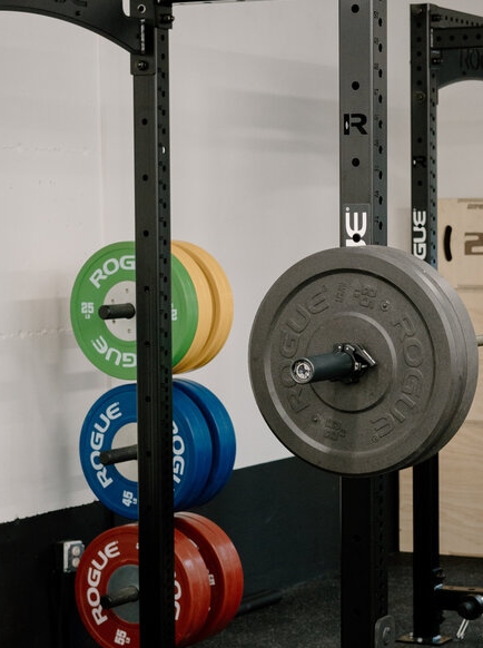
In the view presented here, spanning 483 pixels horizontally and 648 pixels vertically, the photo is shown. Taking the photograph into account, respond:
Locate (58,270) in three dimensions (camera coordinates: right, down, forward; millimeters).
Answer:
(-605, -177, 4791)

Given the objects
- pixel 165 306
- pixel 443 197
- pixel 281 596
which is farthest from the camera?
pixel 443 197

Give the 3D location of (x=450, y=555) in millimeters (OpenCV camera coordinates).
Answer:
(974, 1076, 6622)

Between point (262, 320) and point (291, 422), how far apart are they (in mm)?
181

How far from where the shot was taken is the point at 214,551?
170 inches

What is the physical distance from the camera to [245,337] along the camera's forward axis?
5.87 meters

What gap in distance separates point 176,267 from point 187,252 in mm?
141

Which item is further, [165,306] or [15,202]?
[15,202]

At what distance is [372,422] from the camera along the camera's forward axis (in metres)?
2.36

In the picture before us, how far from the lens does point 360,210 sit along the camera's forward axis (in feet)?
8.20

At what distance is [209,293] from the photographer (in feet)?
14.2

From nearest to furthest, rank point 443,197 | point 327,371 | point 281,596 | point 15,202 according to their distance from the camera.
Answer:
1. point 327,371
2. point 15,202
3. point 281,596
4. point 443,197

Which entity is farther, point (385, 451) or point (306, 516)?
point (306, 516)

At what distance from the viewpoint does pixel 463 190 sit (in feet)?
23.3

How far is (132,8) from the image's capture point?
3.74 meters

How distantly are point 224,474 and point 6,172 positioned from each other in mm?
1173

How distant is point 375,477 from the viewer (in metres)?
2.43

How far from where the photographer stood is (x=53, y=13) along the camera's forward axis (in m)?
3.59

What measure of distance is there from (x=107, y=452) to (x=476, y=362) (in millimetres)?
2169

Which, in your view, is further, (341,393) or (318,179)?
(318,179)

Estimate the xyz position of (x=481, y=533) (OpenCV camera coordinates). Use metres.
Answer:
(1.10, 0.96, 6.50)

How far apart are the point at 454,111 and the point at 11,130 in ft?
10.2

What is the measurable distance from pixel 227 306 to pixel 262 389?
74.8 inches
